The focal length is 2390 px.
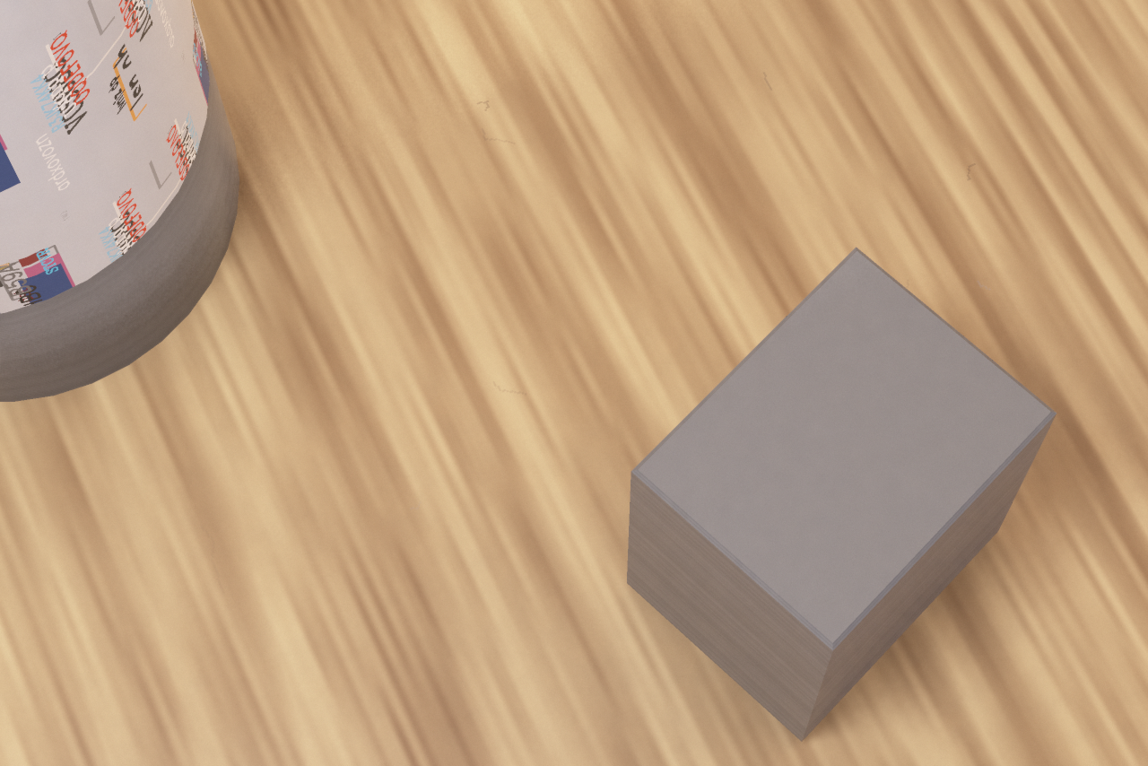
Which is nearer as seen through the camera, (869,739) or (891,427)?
(891,427)

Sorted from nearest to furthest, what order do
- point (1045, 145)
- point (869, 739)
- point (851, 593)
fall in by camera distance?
point (851, 593)
point (869, 739)
point (1045, 145)

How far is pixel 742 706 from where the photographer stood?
0.432 metres

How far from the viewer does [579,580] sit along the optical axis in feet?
1.448

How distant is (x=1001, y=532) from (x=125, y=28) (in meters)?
0.185

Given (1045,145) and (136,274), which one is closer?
(136,274)

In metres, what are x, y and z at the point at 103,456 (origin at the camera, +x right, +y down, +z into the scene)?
(-0.089, 0.014, 0.451)

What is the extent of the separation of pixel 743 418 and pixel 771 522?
0.018 meters

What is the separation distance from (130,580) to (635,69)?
0.468 feet

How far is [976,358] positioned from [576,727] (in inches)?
4.01

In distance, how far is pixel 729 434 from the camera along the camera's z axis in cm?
38.5

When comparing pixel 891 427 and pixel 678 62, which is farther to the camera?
pixel 678 62

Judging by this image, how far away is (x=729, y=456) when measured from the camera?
384 mm

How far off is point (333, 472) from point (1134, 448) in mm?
151

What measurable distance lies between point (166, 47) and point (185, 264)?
2.36 inches

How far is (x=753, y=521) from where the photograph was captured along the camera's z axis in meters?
0.379

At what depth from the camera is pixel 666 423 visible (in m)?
0.453

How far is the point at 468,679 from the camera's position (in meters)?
0.435

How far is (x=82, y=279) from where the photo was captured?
0.420 m

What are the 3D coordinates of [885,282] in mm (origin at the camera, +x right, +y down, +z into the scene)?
(51, -17, 395)

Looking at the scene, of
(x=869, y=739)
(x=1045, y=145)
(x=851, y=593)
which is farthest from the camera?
(x=1045, y=145)

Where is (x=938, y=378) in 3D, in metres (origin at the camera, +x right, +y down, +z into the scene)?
(0.059, -0.001, 0.388)

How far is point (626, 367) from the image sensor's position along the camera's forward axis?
0.457m
